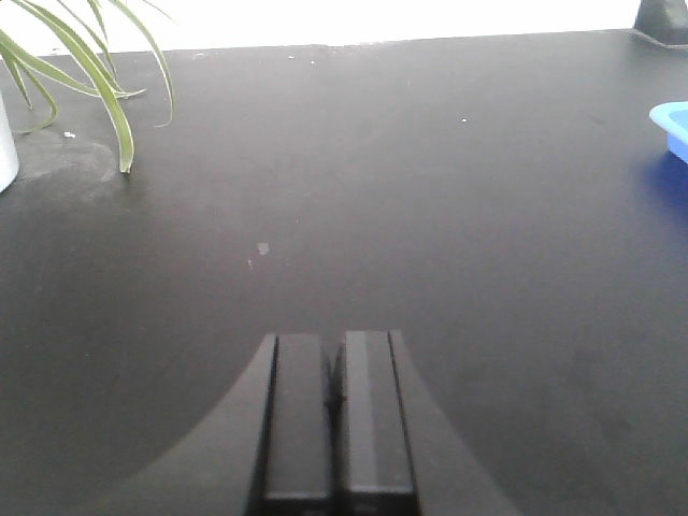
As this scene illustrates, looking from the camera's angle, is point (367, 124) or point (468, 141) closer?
point (468, 141)

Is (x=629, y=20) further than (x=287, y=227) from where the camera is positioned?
Yes

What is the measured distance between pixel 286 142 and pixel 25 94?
0.341 meters

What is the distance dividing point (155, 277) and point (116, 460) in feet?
0.435

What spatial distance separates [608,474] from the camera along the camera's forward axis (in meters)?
0.233

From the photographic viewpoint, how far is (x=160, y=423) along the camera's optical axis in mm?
262

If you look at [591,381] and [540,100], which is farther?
[540,100]

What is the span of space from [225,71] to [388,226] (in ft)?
1.339

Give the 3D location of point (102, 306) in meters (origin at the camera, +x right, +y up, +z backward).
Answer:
(-0.145, -0.044, -0.333)

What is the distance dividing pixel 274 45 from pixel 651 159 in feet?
1.724

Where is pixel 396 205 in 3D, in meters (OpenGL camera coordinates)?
(0.048, 0.025, -0.415)

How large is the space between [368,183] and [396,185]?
0.023 m

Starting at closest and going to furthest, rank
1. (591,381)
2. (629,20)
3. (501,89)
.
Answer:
(591,381) < (501,89) < (629,20)

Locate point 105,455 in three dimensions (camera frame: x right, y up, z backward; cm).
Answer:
(-10.7, -10.2, -24.9)

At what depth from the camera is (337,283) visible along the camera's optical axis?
34.3 centimetres

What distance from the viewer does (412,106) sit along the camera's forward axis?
1.887 ft

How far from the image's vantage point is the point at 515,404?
0.264 meters

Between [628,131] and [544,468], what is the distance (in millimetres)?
384

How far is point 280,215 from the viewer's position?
1.348ft

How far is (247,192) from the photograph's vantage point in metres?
0.441

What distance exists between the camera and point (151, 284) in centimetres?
34.9

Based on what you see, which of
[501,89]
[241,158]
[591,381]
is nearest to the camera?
[591,381]

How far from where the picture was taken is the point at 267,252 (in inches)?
14.70
